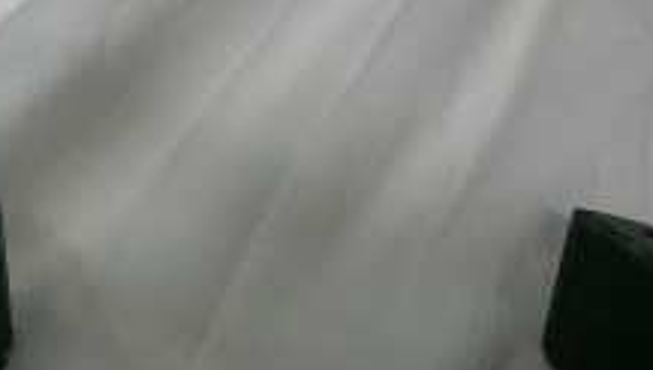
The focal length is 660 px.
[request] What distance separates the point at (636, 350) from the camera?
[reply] 0.089 m.
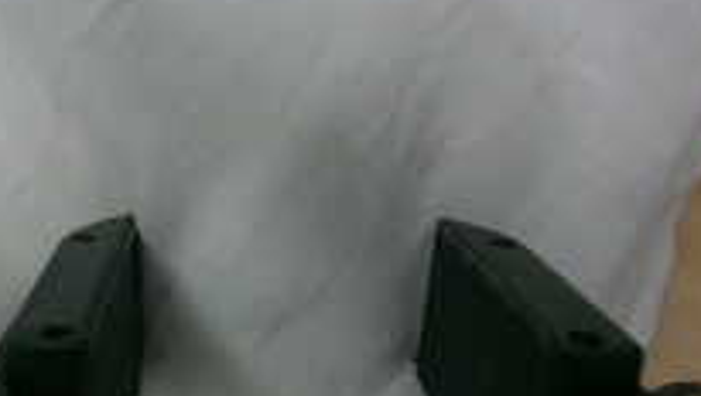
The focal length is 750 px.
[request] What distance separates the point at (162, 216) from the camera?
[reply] 0.116 m.
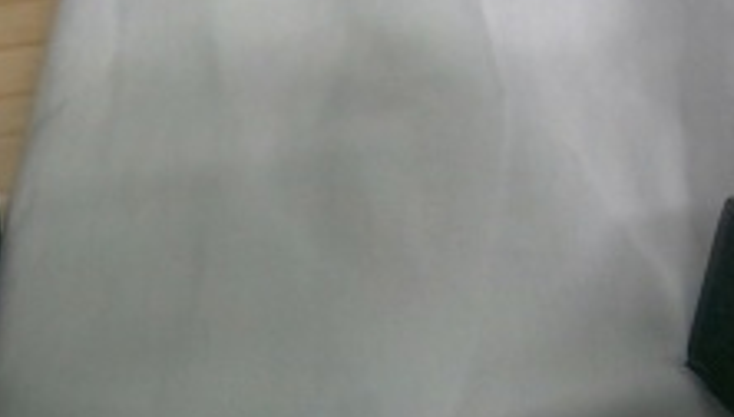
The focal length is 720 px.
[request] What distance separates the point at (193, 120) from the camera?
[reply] 0.124 m.
